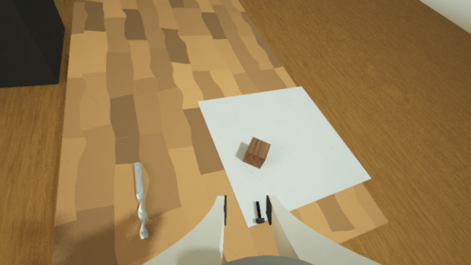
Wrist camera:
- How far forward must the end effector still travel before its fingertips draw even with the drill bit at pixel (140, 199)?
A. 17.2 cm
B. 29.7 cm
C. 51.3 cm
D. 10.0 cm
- A
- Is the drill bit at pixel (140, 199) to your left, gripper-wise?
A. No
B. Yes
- B
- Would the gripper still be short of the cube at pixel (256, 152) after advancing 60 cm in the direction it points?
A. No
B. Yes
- A
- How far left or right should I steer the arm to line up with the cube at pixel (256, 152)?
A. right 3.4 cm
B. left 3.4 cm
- A
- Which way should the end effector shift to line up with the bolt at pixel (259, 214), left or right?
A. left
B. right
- B
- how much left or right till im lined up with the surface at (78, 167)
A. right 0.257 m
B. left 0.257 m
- B
